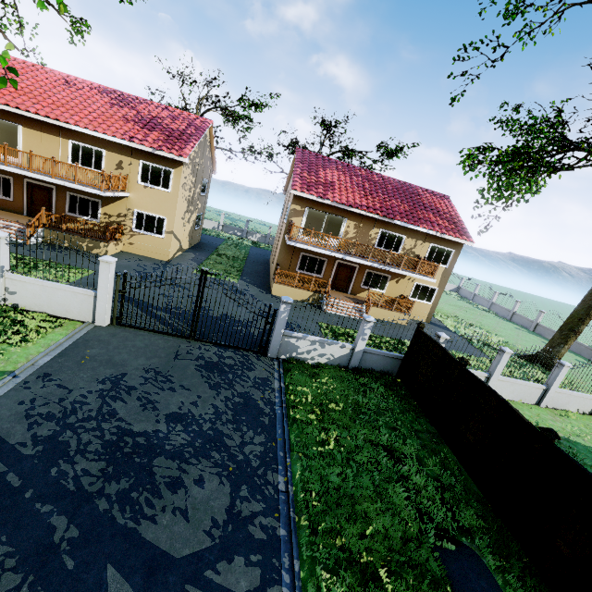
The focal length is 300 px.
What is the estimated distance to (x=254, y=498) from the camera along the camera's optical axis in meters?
6.16

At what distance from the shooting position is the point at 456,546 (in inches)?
248

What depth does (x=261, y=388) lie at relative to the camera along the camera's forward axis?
9.73 metres

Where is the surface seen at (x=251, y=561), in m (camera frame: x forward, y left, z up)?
(5.08, 0.77, -4.57)

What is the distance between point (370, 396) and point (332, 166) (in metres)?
17.9

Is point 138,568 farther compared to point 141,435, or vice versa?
point 141,435

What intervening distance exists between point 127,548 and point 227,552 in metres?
1.61

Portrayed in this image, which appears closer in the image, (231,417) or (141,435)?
(141,435)

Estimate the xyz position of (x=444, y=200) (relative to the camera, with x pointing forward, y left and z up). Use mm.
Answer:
(24391, -12233, 7889)

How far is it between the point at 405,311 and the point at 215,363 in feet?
49.5

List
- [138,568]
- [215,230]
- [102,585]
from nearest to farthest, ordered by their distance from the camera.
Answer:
[102,585], [138,568], [215,230]

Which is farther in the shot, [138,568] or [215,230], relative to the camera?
[215,230]

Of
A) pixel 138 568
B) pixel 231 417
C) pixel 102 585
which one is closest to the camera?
pixel 102 585

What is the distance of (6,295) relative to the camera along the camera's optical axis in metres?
10.1

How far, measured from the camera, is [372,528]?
6047 millimetres

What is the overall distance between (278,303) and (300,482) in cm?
1205

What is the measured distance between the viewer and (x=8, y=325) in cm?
938

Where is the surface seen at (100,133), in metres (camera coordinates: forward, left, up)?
(17.03, 11.26, 9.34)

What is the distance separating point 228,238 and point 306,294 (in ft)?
64.1

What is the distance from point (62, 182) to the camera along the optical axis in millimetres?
15562

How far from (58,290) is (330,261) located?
51.0 ft

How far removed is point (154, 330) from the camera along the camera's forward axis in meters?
11.2

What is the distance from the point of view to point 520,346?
23.4 meters
